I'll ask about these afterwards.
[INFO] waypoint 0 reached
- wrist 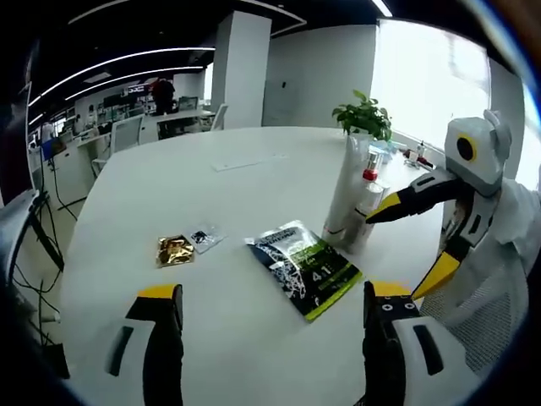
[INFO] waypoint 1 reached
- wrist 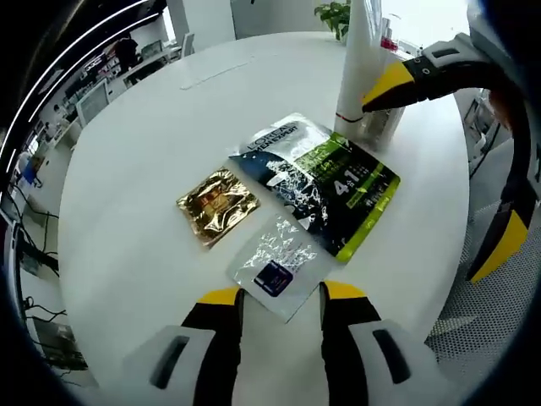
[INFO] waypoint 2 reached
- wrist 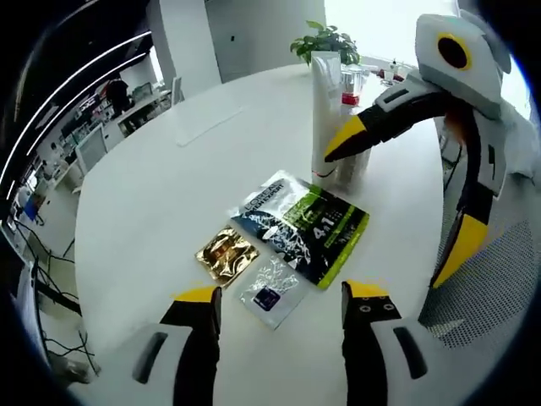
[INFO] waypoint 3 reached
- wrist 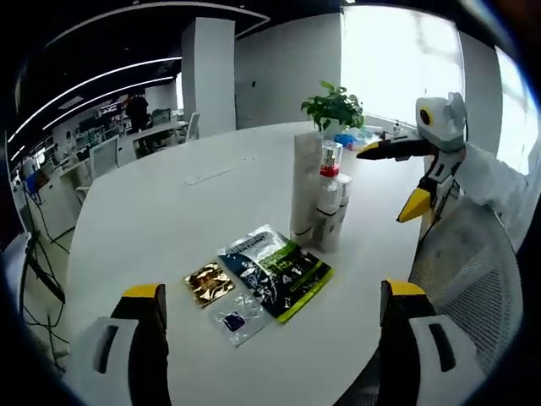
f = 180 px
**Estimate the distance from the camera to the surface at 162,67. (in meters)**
About 3.330 metres.

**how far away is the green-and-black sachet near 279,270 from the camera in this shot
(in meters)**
About 0.260 metres.

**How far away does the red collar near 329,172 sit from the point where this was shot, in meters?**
About 0.263 metres.

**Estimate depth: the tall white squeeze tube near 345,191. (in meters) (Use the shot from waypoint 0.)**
About 0.232 metres.

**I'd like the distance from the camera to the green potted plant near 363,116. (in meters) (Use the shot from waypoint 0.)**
About 0.846 metres.

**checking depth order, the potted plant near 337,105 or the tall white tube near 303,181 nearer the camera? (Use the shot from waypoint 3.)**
The tall white tube.

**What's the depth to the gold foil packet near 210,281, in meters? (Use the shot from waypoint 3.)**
About 0.242 metres.

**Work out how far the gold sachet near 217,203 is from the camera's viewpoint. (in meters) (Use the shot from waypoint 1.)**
About 0.163 metres.

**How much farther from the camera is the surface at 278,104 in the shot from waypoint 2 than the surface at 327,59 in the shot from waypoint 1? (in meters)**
0.130 metres.

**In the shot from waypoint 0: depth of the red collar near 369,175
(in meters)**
About 0.249 metres.

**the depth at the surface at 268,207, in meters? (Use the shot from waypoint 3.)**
About 0.404 metres.

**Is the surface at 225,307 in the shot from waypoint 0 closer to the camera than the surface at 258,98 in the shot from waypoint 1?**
Yep.

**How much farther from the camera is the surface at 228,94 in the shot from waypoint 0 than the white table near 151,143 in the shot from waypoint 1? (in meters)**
2.225 metres.

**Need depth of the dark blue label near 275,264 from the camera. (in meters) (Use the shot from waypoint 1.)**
About 0.133 metres.

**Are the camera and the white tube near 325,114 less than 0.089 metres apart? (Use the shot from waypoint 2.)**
Nope.

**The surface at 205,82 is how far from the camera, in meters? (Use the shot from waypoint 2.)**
About 2.271 metres.

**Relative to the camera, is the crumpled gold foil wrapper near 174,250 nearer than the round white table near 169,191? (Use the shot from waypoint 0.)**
Yep.

